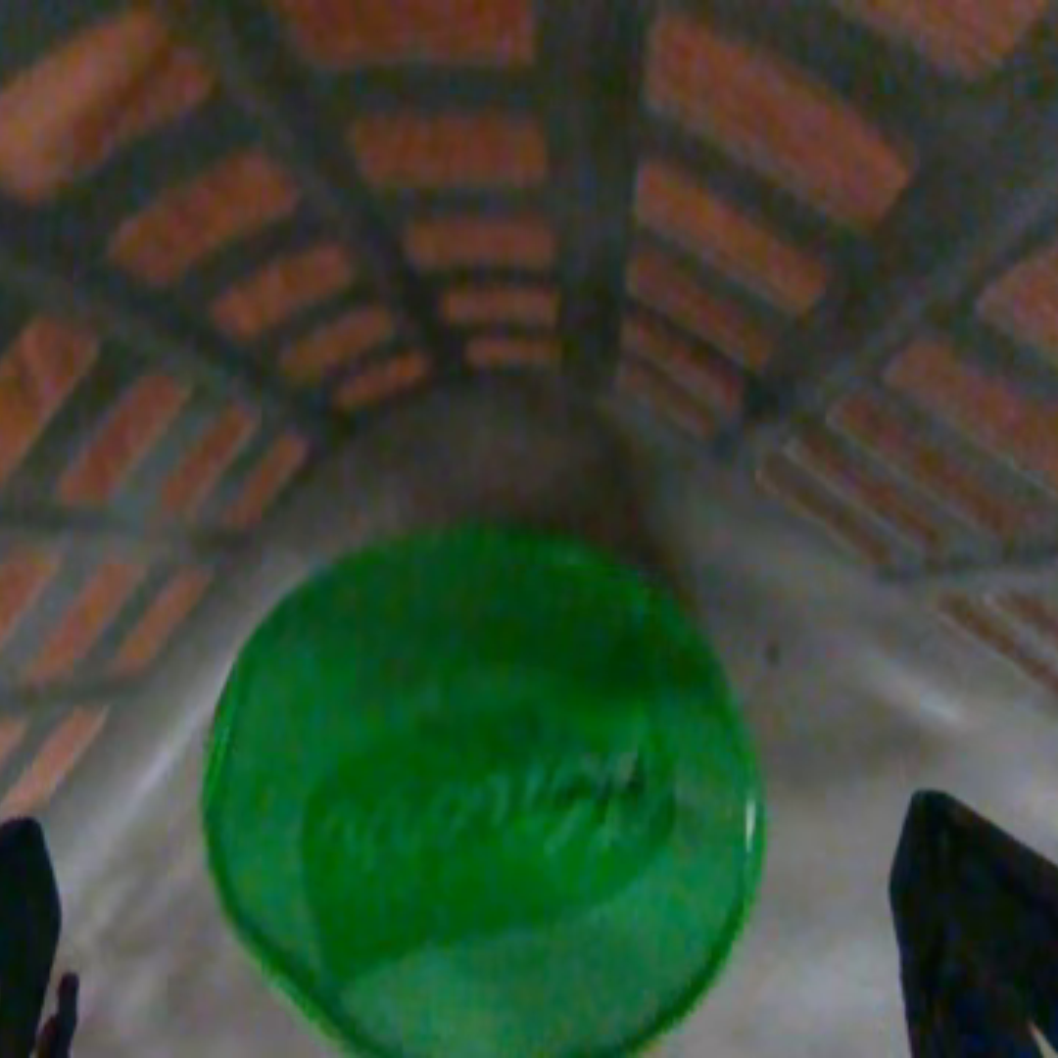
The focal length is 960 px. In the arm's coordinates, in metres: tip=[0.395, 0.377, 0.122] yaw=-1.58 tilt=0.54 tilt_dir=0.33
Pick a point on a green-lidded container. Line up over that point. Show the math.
Green-lidded container: pixel (486, 792)
Spot straight below the gripper: (446, 866)
Error right in the image ~ 0.004 m
Error up in the image ~ 0.007 m
Image right, in the arm's axes = (cos(yaw), sin(yaw)) = (cos(-1.58), sin(-1.58)) = (-0.009, -1.000)
Image up, in the arm's axes = (-sin(yaw), cos(yaw)) = (1.000, -0.009)
Move = error right * image right + error up * image up = 0.004 * (-0.009, -1.000) + 0.007 * (1.000, -0.009) = (0.007, -0.004) m
Goal = tip + move = (0.395, 0.377) + (0.007, -0.004) = (0.402, 0.373) m
Distance to move = sqrt(0.007**2 + (-0.004)**2) = 0.008 m
Lined up before moving (within 0.02 m)? 0.008 < 0.02, so yes
